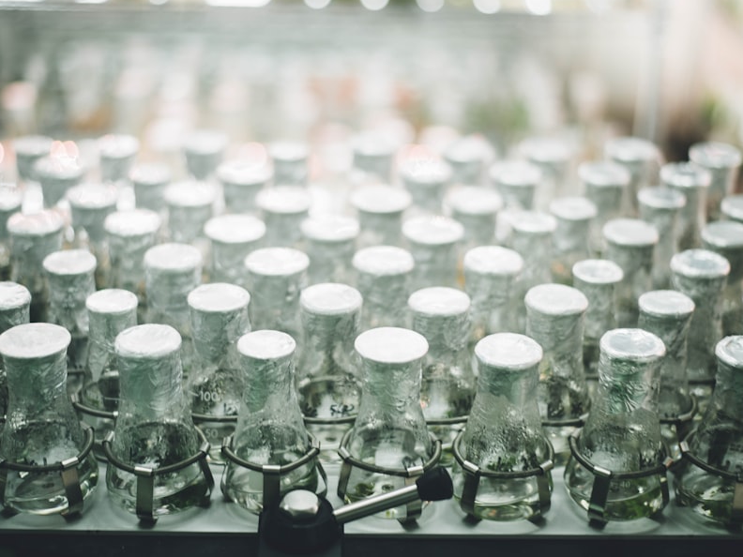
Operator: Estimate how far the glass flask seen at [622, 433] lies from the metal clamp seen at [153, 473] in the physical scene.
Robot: Approximately 28.9cm.
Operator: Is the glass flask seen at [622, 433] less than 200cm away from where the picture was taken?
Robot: Yes.
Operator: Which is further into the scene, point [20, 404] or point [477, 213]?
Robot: Point [477, 213].
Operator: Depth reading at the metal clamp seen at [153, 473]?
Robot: Approximately 84.2cm.
